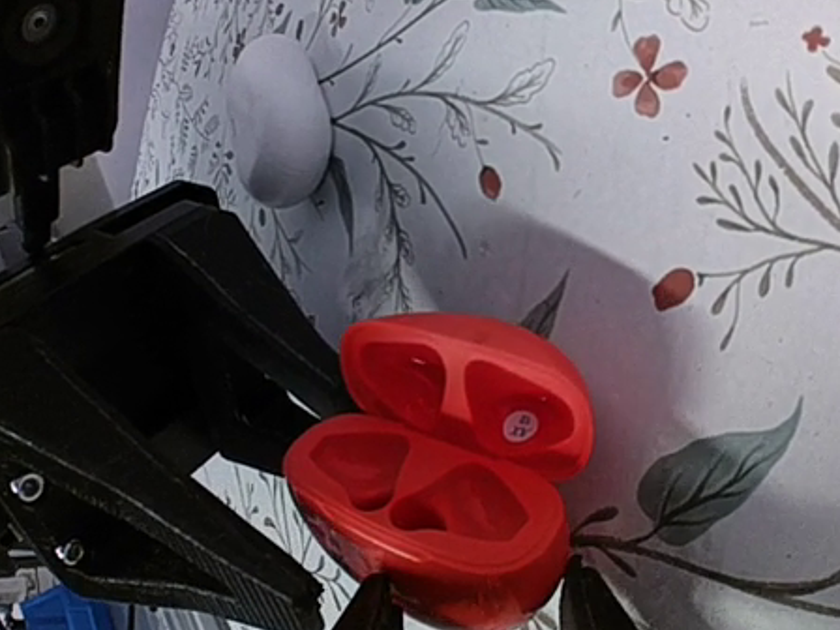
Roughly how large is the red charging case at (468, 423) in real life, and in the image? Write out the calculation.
Physical size ≈ 4.4 cm
Edges: (391, 582), (517, 326)
Apparent size = √((517 − 391)² + (582 − 326)²) = 285 px
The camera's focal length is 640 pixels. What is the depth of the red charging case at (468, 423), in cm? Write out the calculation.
Distance = focal length × physical size / apparent size = 640 × 4.4 / 285 = 9.9 cm
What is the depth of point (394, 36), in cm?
16.6
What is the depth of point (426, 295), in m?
0.146
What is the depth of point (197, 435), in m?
0.154
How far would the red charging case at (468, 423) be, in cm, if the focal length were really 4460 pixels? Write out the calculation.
Distance = focal length × physical size / apparent size = 4460 × 4.4 / 285 = 68.9 cm
